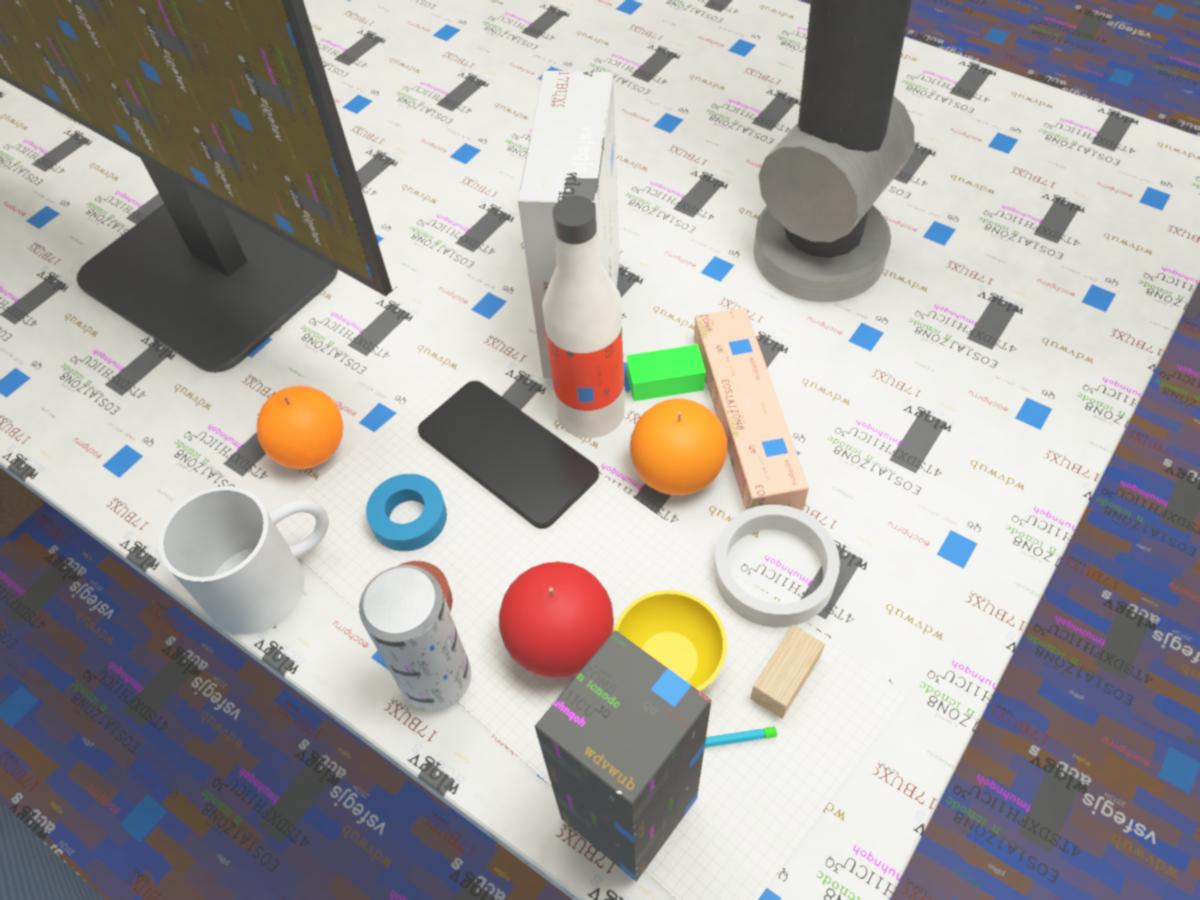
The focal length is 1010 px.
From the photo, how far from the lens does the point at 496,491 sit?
82.3cm

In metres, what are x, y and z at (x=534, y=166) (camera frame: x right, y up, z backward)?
(-0.049, 0.210, -0.745)

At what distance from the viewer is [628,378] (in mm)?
893

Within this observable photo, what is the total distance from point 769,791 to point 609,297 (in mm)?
368

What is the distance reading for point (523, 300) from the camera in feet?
3.127

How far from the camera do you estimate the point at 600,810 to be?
1.859 feet

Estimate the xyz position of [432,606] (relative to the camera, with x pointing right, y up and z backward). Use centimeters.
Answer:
(-10.5, -9.8, -63.0)

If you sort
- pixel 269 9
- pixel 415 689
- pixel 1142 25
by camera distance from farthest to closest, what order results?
pixel 1142 25
pixel 415 689
pixel 269 9

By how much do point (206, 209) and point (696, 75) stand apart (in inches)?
21.81

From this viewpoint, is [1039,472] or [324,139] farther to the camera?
[1039,472]

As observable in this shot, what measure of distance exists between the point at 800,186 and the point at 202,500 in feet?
1.775

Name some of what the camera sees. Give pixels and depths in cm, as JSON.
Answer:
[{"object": "mug", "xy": [226, 542], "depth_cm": 78.9}]

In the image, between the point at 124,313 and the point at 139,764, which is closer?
the point at 124,313

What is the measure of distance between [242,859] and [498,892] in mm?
385

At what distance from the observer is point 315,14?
122.9cm

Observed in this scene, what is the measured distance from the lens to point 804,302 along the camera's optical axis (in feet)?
3.075

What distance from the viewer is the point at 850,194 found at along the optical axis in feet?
2.696

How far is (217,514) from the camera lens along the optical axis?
2.490ft
